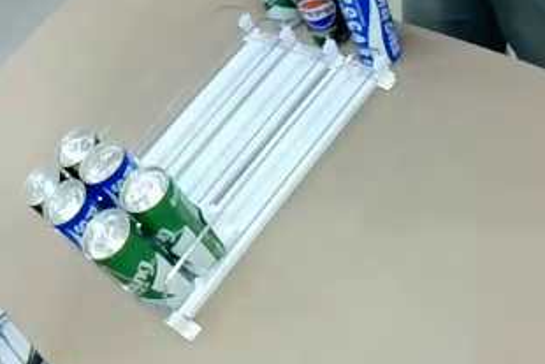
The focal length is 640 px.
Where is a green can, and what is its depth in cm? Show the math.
Position in the image: (115, 245)
Edges: (119, 278), (152, 246)
Size in the image = √((152 - 119)² + (278 - 246)²) = 46 px
True size ≈ 4.3 cm
Depth = focal length · true size / size in the image = 640 · 4.3 / 46 = 59.8 cm
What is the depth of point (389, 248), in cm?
62.5
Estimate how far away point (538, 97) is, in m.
0.657
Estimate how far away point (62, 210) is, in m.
0.594
